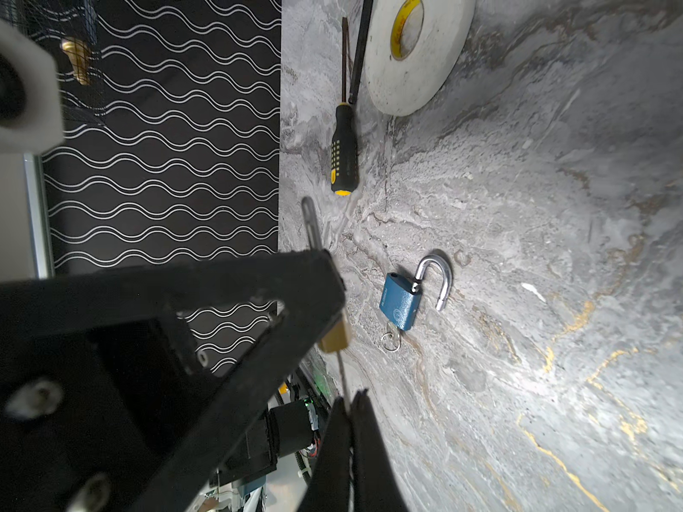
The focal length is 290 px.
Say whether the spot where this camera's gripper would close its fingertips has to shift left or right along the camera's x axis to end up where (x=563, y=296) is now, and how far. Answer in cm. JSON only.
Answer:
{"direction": "right", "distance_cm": 11.4}

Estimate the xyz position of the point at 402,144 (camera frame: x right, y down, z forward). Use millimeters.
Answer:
(54, -93, 252)

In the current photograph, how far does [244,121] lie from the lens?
602 millimetres

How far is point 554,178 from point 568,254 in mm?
39

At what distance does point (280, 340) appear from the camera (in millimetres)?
70

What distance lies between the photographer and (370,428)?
77mm

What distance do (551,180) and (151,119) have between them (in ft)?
2.06

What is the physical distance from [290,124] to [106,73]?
12.31 inches

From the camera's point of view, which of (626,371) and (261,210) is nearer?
(626,371)

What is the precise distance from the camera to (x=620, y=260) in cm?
12.5

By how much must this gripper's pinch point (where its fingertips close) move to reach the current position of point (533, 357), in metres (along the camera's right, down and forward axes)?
(0.108, 0.006, 0.066)

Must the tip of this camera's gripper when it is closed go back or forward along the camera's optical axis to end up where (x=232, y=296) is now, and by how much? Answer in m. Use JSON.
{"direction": "back", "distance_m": 0.027}

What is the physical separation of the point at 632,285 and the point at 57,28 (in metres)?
0.75

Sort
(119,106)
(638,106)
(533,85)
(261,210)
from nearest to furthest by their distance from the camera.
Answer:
(638,106)
(533,85)
(119,106)
(261,210)

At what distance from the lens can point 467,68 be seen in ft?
0.62

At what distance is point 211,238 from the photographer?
0.62 metres

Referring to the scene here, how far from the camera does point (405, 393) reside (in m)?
0.27

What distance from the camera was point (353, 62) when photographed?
0.32 m

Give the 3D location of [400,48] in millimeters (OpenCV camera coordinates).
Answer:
(52, -170, 245)

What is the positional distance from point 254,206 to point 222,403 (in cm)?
61.5

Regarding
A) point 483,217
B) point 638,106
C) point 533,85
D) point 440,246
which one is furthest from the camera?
point 440,246

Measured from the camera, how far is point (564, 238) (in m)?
0.14

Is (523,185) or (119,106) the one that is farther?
(119,106)

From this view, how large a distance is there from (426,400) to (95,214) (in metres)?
0.60

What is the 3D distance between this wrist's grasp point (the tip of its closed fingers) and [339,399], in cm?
0.9

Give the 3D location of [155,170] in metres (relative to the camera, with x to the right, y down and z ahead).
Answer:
(-0.349, -0.150, 0.548)

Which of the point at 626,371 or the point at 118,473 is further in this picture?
the point at 626,371
